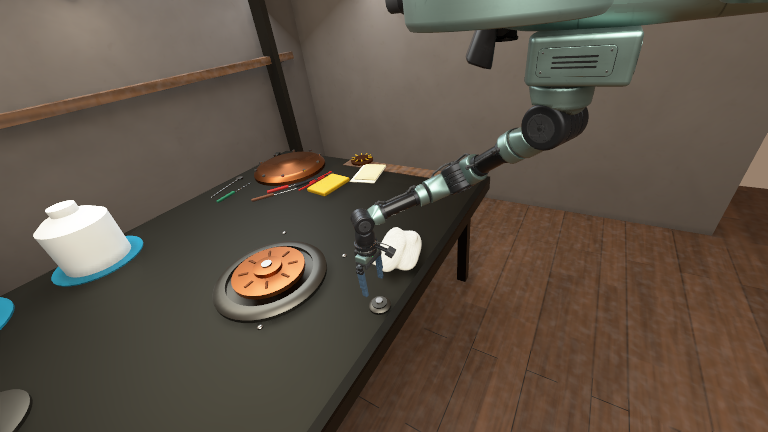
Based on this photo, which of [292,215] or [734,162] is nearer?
[292,215]

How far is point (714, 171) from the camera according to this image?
2079 mm

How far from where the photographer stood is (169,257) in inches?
58.24

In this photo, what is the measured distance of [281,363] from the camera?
3.125 ft

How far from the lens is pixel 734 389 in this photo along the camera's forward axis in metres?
1.429

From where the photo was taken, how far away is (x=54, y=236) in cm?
130.6

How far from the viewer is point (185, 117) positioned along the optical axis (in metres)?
2.443

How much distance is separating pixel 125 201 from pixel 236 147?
0.941 metres

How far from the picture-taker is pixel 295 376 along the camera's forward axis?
913mm

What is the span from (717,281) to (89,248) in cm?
332.8

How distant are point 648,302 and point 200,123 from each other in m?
3.305

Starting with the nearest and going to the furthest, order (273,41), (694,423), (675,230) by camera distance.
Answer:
1. (694,423)
2. (675,230)
3. (273,41)

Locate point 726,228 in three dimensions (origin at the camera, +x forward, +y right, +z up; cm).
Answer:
(231.1, 246.6, -9.0)

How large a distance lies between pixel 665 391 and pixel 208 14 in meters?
3.629

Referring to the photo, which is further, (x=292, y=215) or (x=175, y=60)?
(x=175, y=60)

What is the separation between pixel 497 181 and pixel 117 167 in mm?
2900

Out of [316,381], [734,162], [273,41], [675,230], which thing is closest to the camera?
[316,381]

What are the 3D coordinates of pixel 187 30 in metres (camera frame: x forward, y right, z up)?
(2.338, -1.431, 1.351)

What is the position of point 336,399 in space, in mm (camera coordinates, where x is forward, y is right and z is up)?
(829, -123, -474)

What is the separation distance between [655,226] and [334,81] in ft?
9.967

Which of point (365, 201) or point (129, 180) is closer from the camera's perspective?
point (365, 201)

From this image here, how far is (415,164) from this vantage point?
10.677 feet

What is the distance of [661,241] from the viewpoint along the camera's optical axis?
7.455ft
